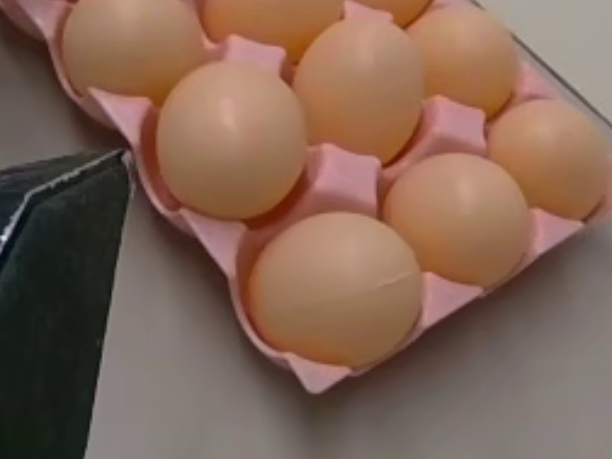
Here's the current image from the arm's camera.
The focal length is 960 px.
[request] The egg at pixel (x=333, y=292): how wide?
Options: 8.5 centimetres | 6.0 centimetres | 12.0 centimetres | 4.2 centimetres
[reply] 4.2 centimetres
